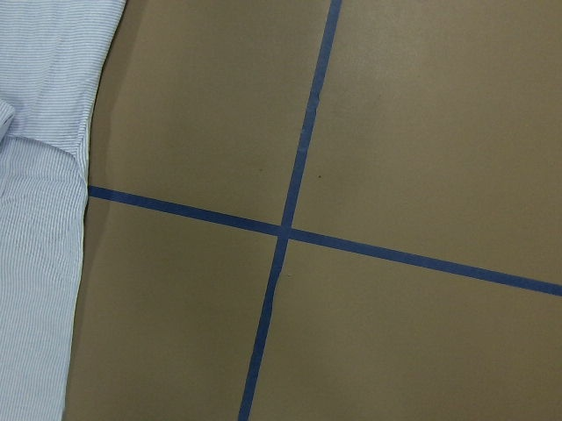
How far away from the viewer does the point at (x=99, y=92) sit?
Answer: 37.6 centimeters
At what distance from the camera does the point at (x=321, y=165) appear?
Answer: 37.6 centimeters
How much distance separates the camera from the point at (x=77, y=274)?
Answer: 36.8 centimeters
